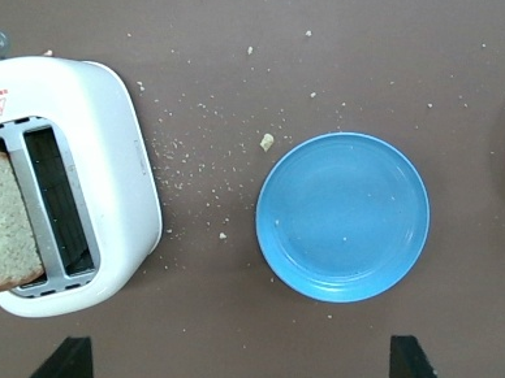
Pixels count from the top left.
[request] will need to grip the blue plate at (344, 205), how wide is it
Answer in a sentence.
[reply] The blue plate at (344, 205) is roughly 7.7 in across.
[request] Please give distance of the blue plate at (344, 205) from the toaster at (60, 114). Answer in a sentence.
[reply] The direct distance between the blue plate at (344, 205) and the toaster at (60, 114) works out to 12.8 in.
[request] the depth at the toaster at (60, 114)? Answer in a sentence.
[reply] The toaster at (60, 114) appears at a camera distance of 16.1 in.
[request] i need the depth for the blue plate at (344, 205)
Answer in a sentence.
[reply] From the lens, the blue plate at (344, 205) is about 23.1 in away.
